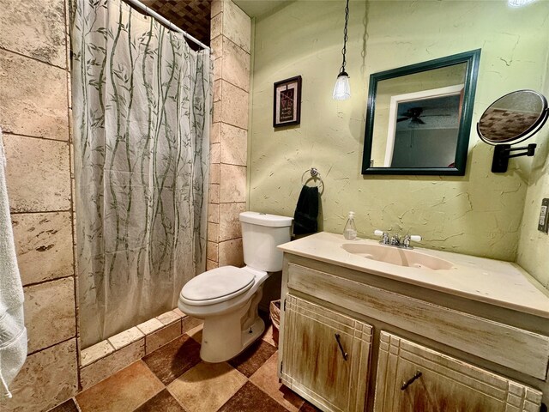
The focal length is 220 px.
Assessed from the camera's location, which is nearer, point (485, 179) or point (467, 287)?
point (467, 287)

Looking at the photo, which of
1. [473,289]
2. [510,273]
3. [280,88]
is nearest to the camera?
[473,289]

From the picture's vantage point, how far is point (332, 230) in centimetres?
140

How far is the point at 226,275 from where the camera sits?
52.9 inches

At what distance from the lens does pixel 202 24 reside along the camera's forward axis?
1794mm

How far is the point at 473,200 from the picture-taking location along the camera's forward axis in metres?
1.01

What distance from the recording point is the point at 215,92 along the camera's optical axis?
1576mm

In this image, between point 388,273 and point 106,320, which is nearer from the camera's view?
point 388,273

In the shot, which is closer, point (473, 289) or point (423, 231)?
point (473, 289)

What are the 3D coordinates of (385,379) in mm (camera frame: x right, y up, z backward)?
(405, -634, -787)

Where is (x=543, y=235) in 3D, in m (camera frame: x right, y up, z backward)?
(0.93, -0.10, -0.74)

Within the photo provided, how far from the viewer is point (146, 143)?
128 cm

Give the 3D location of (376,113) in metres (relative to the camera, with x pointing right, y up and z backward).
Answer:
(0.57, 0.52, -1.22)

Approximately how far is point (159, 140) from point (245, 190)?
0.72 metres

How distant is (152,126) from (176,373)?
4.62 ft

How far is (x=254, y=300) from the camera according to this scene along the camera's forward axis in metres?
1.48

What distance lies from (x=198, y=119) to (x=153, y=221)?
772 mm

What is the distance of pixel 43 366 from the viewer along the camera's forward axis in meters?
0.92

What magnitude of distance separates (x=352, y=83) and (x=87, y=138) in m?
1.46

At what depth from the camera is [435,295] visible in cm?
69

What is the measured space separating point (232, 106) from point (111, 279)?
1378 mm

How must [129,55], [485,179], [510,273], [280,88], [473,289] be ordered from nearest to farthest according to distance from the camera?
[473,289]
[510,273]
[485,179]
[129,55]
[280,88]

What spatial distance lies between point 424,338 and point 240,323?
3.27 ft
